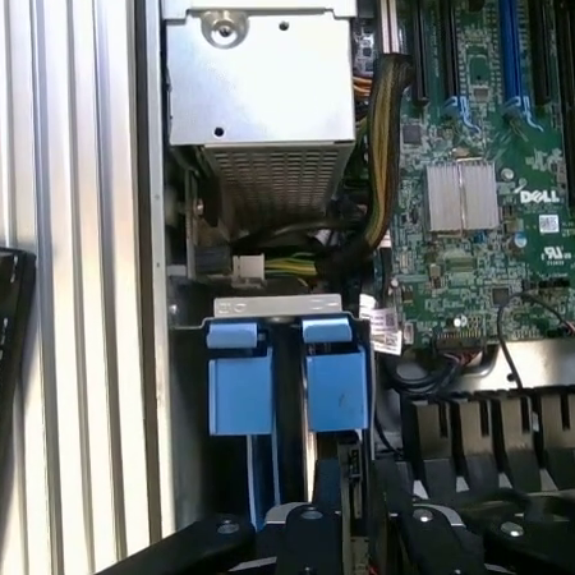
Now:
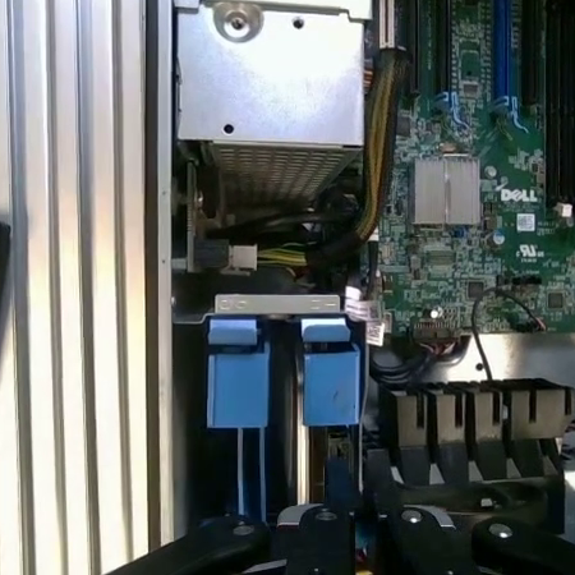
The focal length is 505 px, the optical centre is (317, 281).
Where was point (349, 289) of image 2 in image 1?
[363, 297]
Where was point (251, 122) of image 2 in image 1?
[241, 124]
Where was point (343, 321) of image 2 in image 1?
[345, 320]
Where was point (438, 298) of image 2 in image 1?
[462, 306]
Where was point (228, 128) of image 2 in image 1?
[218, 131]
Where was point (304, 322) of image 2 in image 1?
[305, 323]
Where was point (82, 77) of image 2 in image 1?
[100, 110]
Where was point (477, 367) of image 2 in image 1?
[508, 378]
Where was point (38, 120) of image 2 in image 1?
[61, 153]
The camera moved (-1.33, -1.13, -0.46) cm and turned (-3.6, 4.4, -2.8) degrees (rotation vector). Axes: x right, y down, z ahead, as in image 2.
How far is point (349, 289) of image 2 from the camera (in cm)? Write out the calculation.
Match in image 1: (363, 297)
Lens distortion: small
Corrected for the turn = (363, 297) rotated by (3.6, -4.4, 2.8) degrees = (324, 267)
Shift in x = 324 - 349 = -25 px
Pixels from centre = 324 - 317 = 7 px
Depth = (focal length × move right - pixels from centre × move ahead) / shift = (505 × (-1.33) - 7 × (-0.46)) / (-25) = (-671.65 - (-3.22)) / (-25) = -668.43 / (-25) = 26.7 cm
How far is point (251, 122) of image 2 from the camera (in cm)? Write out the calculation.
Match in image 1: (241, 124)
Lens distortion: small
Corrected for the turn = (241, 124) rotated by (3.6, -4.4, 2.8) degrees = (208, 81)
Shift in x = 208 - 251 = -43 px
Pixels from centre = 208 - 317 = -109 px
Depth = (focal length × move right - pixels from centre × move ahead) / shift = (505 × (-1.33) - (-109) × (-0.46)) / (-43) = (-671.65 - 50.14) / (-43) = -721.79 / (-43) = 16.8 cm
